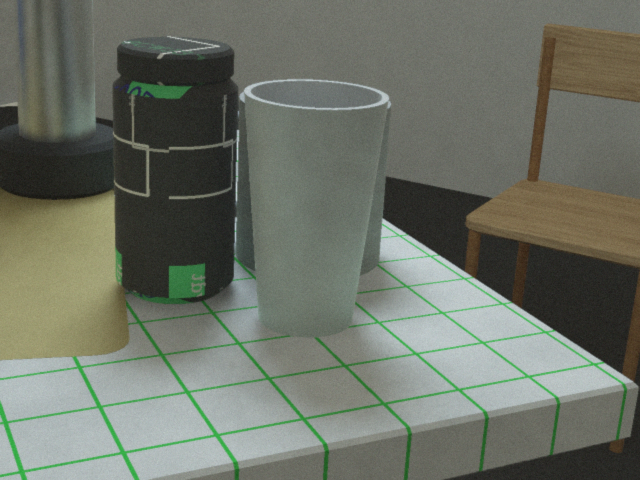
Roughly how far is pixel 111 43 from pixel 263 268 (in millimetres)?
4477

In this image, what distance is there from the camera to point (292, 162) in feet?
1.492

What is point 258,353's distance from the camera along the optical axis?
47.2 cm

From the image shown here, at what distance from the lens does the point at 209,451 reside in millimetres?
390

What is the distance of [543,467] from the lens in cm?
215.9

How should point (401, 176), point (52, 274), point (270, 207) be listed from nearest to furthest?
1. point (270, 207)
2. point (52, 274)
3. point (401, 176)

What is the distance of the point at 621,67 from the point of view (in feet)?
7.837

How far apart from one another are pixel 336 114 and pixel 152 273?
132 millimetres

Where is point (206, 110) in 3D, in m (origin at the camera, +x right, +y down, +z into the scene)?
(-0.054, -0.062, 0.485)

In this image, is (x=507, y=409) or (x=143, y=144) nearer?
(x=507, y=409)

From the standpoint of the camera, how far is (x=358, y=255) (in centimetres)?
48.8

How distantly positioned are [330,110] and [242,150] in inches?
4.95

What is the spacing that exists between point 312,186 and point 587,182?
3487 mm

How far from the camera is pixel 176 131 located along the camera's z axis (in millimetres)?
483

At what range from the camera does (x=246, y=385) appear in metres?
0.442

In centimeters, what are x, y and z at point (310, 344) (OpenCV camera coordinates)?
(-0.5, 5.0, 48.4)

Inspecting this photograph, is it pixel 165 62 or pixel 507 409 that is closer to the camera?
pixel 507 409
